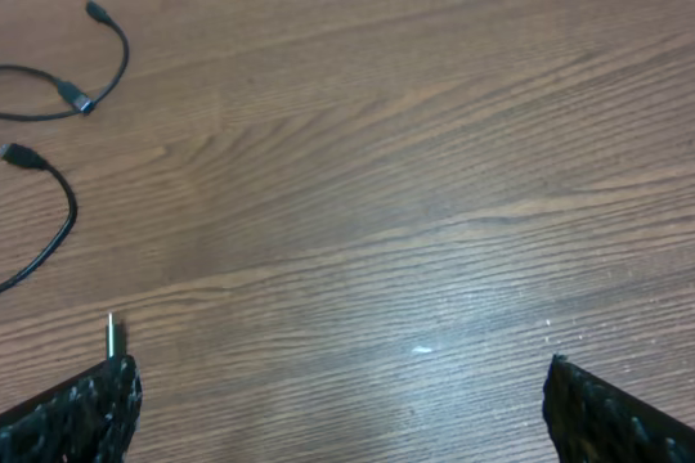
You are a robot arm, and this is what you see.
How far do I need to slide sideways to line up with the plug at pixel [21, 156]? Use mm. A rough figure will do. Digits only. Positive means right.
-265

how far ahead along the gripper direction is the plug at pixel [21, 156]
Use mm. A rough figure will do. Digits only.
258

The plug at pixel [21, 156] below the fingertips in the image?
no

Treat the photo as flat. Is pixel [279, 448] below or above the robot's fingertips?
below

